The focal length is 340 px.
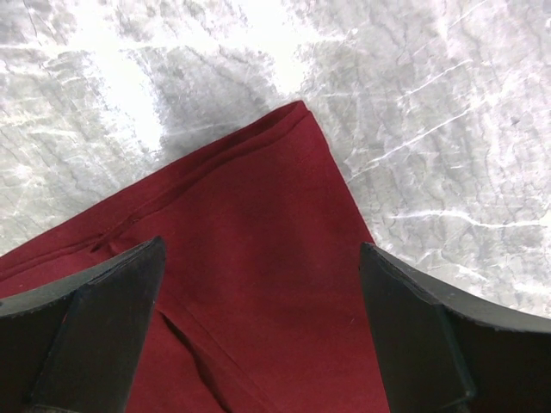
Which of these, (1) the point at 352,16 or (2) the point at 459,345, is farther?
(1) the point at 352,16

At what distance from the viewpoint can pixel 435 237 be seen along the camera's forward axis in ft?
0.629

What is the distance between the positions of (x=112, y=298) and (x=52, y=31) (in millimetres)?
116

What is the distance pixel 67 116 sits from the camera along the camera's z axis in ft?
0.497

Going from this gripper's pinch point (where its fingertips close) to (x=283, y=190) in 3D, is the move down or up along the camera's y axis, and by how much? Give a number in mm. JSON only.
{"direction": "up", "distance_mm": 27}

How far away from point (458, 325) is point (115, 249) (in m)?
0.161

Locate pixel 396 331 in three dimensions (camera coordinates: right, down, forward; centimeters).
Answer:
(3.7, 3.8, 10.3)

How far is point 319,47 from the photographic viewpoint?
0.494 ft

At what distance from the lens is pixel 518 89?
16.5 centimetres

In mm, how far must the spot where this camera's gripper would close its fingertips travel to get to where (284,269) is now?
43

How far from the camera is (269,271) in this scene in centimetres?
18.6

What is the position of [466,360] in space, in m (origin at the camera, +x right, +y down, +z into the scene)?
(0.038, 0.030, 0.066)

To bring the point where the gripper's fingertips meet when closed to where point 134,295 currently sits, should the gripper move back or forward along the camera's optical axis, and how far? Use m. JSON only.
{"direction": "back", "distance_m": 0.030}

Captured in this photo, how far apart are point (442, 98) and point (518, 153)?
0.184 ft

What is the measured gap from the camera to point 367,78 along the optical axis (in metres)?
0.157

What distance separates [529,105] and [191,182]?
0.175m

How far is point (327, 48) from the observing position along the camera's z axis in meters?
0.151

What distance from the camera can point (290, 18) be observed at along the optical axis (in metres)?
0.145

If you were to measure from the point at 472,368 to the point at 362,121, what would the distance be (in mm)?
125

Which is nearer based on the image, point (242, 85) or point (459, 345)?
point (459, 345)

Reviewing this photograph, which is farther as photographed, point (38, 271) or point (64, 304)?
point (38, 271)

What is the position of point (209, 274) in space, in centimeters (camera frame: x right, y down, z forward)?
(-3.5, 3.5, 18.3)

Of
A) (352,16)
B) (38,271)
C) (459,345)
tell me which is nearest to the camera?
(459,345)

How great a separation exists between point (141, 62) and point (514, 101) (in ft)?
0.592

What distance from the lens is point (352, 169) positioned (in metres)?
0.173

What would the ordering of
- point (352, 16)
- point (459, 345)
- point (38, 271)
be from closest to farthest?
point (459, 345)
point (352, 16)
point (38, 271)

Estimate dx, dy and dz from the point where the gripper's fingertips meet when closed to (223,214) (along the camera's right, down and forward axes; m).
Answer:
(-0.020, -0.015, 0.024)
